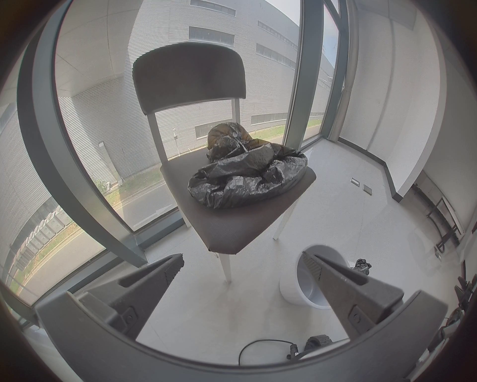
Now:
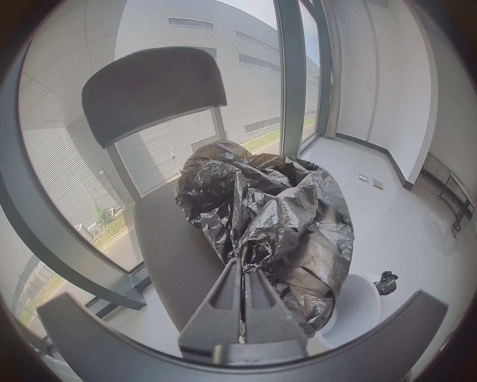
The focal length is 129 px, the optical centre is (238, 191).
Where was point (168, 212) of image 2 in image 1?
[193, 170]
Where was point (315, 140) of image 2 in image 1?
[317, 140]
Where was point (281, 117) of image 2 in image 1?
[288, 113]
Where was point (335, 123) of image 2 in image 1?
[339, 128]
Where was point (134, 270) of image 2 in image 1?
[138, 231]
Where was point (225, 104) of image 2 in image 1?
[243, 96]
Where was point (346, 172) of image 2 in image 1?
[340, 174]
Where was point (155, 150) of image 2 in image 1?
[182, 124]
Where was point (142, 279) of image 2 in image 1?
[144, 240]
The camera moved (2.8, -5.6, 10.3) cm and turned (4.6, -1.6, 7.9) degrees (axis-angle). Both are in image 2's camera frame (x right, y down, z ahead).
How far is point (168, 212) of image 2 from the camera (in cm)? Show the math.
Same point in image 1: (193, 170)
Lens distortion: too large to triangulate
Depth ≈ 24.3 cm
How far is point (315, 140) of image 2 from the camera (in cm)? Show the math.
Same point in image 1: (317, 140)
Lens distortion: too large to triangulate
Depth ≈ 181.2 cm
